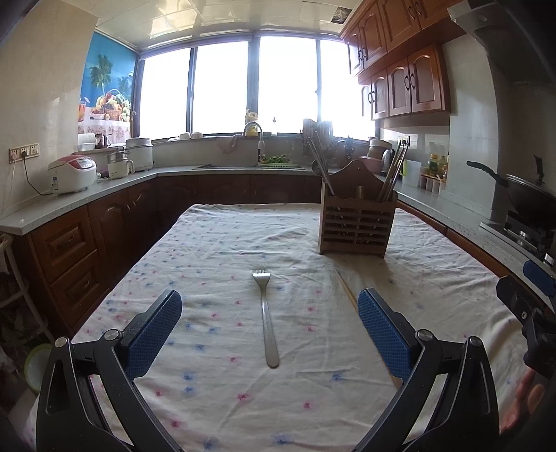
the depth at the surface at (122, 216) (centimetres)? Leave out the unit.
104.5
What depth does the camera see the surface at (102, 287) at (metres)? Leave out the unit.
0.842
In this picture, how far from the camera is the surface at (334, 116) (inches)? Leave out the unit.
74.7
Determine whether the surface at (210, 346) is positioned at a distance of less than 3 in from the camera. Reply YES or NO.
NO
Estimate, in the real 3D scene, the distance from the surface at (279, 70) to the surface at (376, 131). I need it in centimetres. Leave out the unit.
120.1
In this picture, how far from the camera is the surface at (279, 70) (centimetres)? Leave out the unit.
175.6
